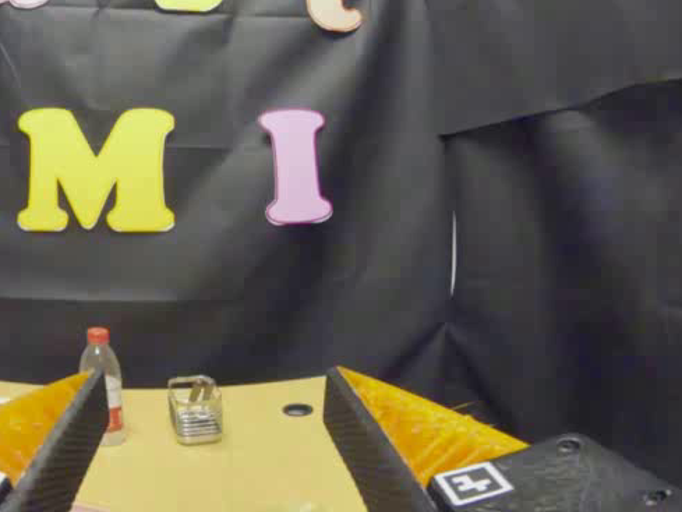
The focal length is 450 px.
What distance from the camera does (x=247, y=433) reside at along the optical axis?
69.2 centimetres

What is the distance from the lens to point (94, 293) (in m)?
0.860

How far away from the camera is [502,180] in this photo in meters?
1.001

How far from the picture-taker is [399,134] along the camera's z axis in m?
1.099

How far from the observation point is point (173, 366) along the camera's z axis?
37.37 inches

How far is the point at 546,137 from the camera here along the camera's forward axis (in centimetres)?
87.5

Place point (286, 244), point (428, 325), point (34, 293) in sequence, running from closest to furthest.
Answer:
point (34, 293)
point (286, 244)
point (428, 325)

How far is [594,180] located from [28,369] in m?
1.257

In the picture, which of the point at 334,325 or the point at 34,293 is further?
the point at 334,325

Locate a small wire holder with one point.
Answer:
(195, 410)

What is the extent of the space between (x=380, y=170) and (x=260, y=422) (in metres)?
0.715

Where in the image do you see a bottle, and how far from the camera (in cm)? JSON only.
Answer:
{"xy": [99, 353], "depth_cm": 55.4}

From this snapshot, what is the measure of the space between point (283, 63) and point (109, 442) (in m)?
1.001

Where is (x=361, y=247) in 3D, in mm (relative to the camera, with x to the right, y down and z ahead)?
(52, -22, 1108)

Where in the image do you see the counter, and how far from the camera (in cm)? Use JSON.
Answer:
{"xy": [250, 472], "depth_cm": 57.4}

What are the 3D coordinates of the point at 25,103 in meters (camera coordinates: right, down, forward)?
(-0.684, -0.364, 0.753)

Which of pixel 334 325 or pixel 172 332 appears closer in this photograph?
pixel 172 332

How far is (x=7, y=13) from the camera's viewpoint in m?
0.685

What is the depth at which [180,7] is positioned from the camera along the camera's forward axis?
87.5 cm

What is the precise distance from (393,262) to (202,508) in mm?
800
